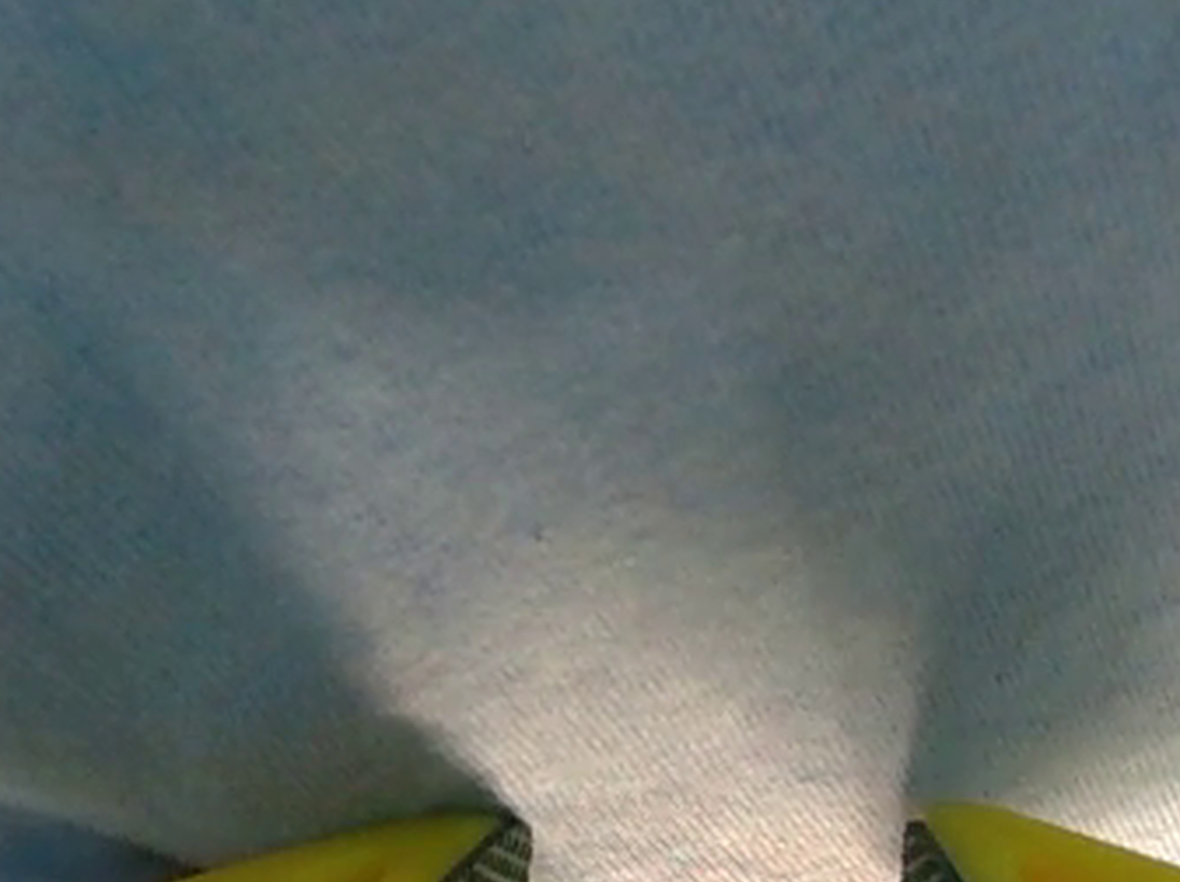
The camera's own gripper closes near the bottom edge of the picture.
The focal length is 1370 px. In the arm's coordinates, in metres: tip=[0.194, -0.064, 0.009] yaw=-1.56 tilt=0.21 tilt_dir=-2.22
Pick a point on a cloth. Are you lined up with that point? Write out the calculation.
Cloth: at (712, 197)
Spot straight below the gripper: (686, 827)
Error right in the image ≈ 0.002 m
Error up in the image ≈ 0.049 m
Image right, in the arm's axes = (cos(yaw), sin(yaw)) = (cos(-1.56), sin(-1.56)) = (0.011, -1.000)
Image up, in the arm's axes = (-sin(yaw), cos(yaw)) = (1.000, 0.011)
Move = error right * image right + error up * image up = 0.002 * (0.011, -1.000) + 0.049 * (1.000, 0.011) = (0.049, -0.001) m
New position = tip + move = (0.194, -0.064) + (0.049, -0.001) = (0.243, -0.065) m
Length of the move = sqrt(0.049^2 + (-0.001)^2) = 0.049 m
Lined up (within 0.02 m)? 0.049 >= 0.02, so no
